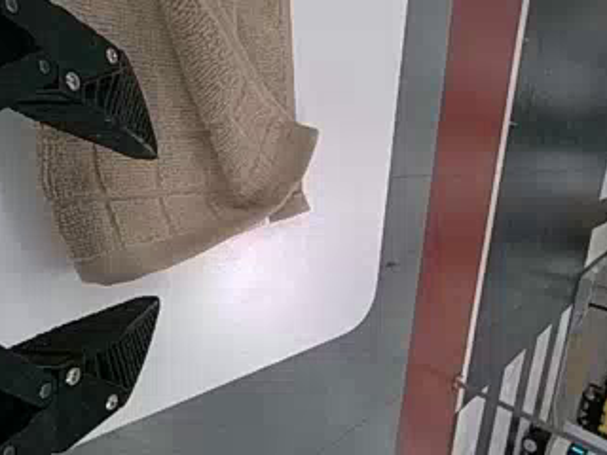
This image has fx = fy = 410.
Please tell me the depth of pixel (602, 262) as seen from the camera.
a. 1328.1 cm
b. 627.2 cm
b
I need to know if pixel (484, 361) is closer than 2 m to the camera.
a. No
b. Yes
a
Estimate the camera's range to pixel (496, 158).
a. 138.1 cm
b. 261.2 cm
b
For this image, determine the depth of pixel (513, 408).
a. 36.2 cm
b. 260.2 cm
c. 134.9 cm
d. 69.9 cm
b
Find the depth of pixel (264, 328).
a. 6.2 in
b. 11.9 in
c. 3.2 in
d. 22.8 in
b
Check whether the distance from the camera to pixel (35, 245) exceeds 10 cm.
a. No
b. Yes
b
